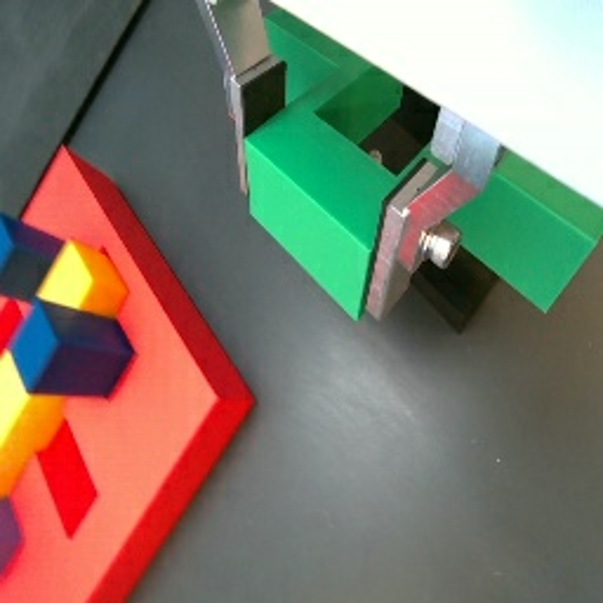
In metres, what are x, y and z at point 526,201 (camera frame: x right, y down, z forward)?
(0.087, -0.029, 0.137)

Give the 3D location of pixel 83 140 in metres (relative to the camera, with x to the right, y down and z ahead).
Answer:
(-0.226, -0.132, 0.392)

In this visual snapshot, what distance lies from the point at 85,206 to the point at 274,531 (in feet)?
0.78

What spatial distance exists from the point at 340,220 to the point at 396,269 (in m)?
0.02

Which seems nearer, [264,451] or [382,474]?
[382,474]

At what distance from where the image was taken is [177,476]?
239 mm

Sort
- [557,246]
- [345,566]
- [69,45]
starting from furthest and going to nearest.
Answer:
[69,45]
[345,566]
[557,246]

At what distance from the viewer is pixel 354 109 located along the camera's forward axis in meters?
0.17

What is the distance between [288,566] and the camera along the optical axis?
0.24 metres

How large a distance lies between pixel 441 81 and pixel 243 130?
94 millimetres

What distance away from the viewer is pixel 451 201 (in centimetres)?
10.4

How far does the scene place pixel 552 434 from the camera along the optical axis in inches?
7.98

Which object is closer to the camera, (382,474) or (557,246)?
(557,246)

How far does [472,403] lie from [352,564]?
0.11 meters

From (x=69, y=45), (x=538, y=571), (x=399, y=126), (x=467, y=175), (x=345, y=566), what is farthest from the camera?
(x=69, y=45)

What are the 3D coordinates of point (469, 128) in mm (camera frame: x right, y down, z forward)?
(44, -33, 92)

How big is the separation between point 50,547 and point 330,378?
0.21m

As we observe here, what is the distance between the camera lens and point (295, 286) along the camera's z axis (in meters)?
0.27

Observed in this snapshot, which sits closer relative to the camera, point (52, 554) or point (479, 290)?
point (479, 290)

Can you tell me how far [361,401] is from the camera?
0.801 feet

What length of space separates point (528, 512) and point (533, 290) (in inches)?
4.32

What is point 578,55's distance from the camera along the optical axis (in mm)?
54

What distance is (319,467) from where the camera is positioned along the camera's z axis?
248mm
